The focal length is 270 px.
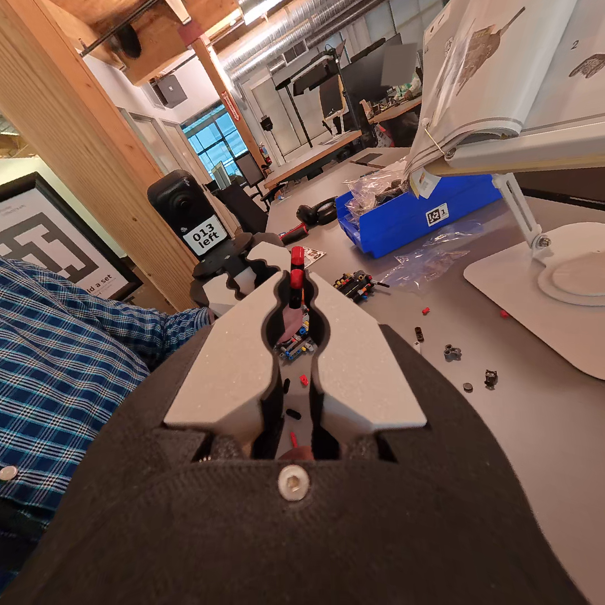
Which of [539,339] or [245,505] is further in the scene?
[539,339]

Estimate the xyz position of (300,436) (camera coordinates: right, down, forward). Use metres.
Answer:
(-0.003, 0.155, 0.311)

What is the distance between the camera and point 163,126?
4679 millimetres

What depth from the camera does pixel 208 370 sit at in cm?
7.7

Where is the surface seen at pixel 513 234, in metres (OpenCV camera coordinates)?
(0.322, -0.104, 0.412)

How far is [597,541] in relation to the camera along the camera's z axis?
0.17 m

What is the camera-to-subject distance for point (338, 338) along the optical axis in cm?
8.9

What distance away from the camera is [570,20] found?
0.21m

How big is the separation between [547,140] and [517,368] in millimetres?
196

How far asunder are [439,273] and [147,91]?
21.279 feet

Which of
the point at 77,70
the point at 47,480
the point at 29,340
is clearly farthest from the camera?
the point at 77,70

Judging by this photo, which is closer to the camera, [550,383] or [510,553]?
[510,553]

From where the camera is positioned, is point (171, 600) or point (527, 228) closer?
point (171, 600)

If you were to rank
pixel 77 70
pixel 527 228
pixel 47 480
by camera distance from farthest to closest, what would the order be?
pixel 77 70 → pixel 527 228 → pixel 47 480

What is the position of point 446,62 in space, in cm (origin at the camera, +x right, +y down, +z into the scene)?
(18.0, -30.0, 33.3)

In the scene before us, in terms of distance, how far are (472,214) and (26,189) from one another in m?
0.91

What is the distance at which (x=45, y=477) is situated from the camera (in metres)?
0.21

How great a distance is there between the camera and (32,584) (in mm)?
41

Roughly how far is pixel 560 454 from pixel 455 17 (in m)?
0.47

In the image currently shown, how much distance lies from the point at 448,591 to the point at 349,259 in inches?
23.17

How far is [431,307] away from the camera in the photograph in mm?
375

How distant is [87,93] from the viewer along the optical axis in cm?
61.3

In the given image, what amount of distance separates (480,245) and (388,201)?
0.18m
